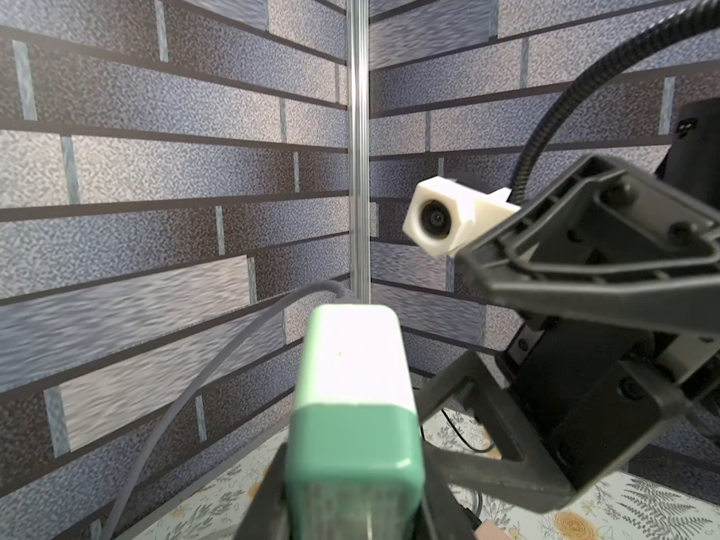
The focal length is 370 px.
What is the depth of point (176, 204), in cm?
51.7
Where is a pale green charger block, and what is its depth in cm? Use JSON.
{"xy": [354, 478], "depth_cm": 6.5}
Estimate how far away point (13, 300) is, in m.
0.383
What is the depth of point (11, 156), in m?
0.374
